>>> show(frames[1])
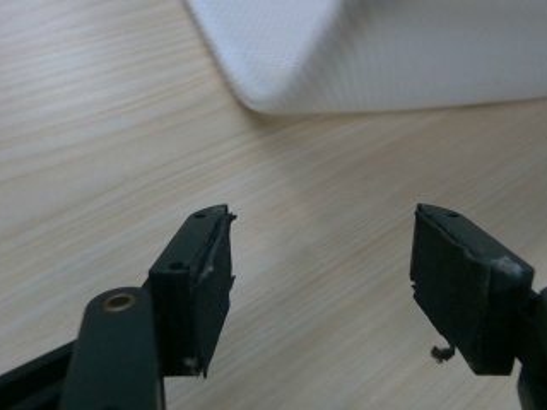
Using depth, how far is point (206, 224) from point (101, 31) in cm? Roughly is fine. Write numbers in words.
Twenty centimetres.
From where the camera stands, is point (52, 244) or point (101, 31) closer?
Point (52, 244).
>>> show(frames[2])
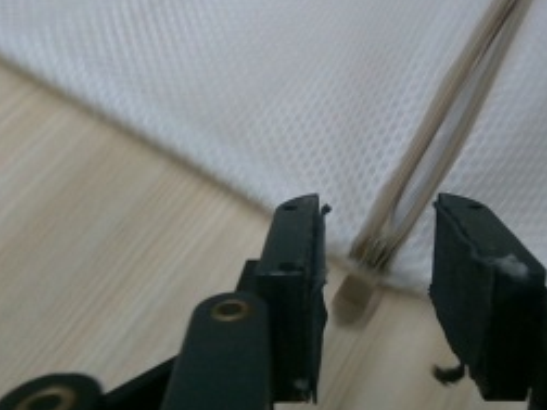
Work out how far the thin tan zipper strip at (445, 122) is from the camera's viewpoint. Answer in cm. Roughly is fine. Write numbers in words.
Seventeen centimetres.
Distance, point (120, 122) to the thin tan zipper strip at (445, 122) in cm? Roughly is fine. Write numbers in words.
Twelve centimetres.
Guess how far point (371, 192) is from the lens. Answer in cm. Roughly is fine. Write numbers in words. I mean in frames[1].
Nineteen centimetres.
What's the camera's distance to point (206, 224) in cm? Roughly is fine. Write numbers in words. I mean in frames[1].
Nine centimetres.
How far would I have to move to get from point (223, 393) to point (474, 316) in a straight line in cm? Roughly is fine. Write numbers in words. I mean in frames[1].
Nine centimetres.
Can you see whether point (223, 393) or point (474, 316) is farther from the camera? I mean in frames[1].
Point (223, 393).
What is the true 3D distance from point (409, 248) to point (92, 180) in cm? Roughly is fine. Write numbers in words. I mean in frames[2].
Eleven centimetres.
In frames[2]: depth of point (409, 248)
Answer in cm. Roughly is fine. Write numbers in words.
Fifteen centimetres.
